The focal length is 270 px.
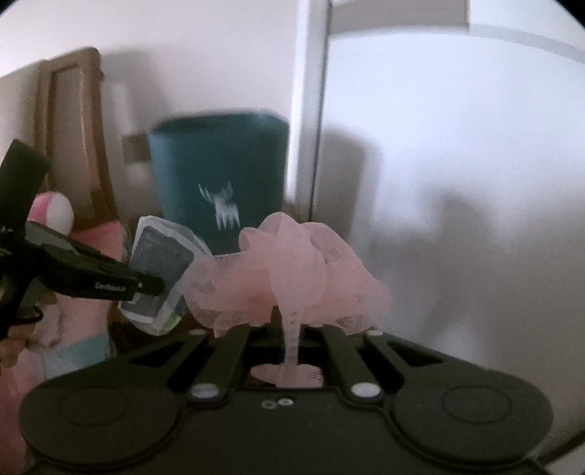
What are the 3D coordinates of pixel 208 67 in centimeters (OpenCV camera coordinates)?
(-23.1, -55.2, 67.6)

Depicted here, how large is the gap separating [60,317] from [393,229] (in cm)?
66.7

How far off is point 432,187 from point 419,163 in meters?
0.047

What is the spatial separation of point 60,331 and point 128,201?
1.683 ft

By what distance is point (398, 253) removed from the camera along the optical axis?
477mm

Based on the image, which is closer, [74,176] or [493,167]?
[493,167]

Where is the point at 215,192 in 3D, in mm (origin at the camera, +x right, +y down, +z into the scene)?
(-112, -92, 423)

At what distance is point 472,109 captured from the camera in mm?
262

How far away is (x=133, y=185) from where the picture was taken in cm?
76.3

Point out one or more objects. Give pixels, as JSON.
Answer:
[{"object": "wrapper", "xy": [160, 270]}, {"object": "crumpled pink plastic bag", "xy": [288, 270]}]

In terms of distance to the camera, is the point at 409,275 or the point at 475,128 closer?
the point at 475,128

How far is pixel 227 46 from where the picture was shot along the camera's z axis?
65.5 cm

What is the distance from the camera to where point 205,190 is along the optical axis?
417mm

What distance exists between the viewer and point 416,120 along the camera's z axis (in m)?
0.369

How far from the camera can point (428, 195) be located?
0.382m

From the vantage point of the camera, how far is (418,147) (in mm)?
380

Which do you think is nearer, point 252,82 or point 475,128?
point 475,128

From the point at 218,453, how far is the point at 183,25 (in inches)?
36.79
